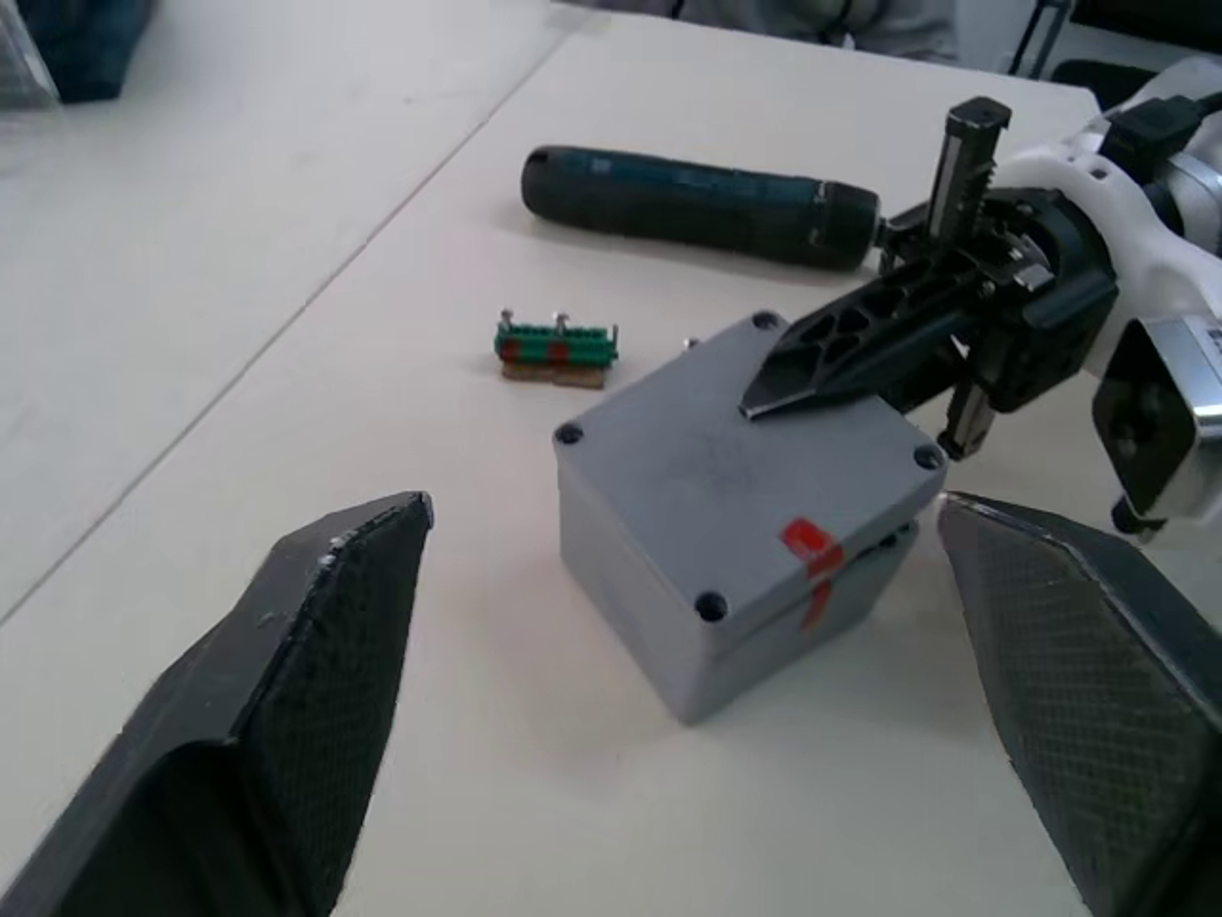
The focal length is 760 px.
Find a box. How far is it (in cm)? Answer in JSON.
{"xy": [736, 545], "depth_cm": 17.5}
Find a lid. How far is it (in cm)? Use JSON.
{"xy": [736, 461], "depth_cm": 18.8}
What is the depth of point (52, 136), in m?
0.42
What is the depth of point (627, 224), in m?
0.36
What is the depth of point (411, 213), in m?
0.38
